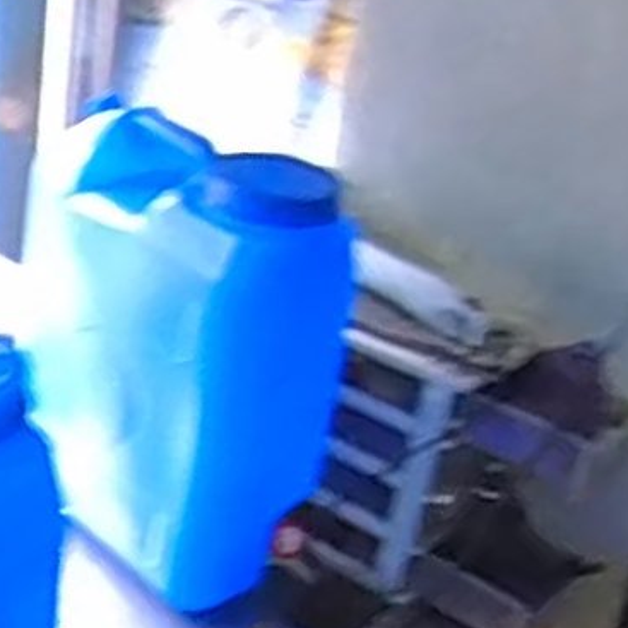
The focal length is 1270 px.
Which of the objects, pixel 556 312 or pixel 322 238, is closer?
pixel 322 238

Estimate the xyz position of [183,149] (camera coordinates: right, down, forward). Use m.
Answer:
(-0.125, -0.157, 1.216)

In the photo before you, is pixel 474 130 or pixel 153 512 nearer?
pixel 153 512

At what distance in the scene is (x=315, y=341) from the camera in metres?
1.234

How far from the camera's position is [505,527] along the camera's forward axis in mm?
1494

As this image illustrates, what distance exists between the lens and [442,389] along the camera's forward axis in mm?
1289

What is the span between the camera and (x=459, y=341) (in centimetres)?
134.0

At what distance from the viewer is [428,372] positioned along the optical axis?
131.0cm

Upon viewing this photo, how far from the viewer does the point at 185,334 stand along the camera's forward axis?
115.3 cm

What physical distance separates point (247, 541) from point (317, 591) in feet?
0.587

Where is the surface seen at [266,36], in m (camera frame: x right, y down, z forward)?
(-0.058, -0.332, 1.532)

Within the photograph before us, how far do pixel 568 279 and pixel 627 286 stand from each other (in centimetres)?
7.3

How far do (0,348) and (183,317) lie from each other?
0.429m

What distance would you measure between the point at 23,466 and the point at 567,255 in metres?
0.841

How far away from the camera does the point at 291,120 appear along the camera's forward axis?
1531mm

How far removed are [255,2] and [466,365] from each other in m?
0.525

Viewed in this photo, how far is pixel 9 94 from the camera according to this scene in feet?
6.402

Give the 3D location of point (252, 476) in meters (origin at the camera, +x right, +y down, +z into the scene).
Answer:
(-0.061, 0.160, 1.248)

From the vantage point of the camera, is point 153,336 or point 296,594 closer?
point 153,336

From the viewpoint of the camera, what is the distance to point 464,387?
1.279 metres

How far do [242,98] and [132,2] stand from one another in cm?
19.6
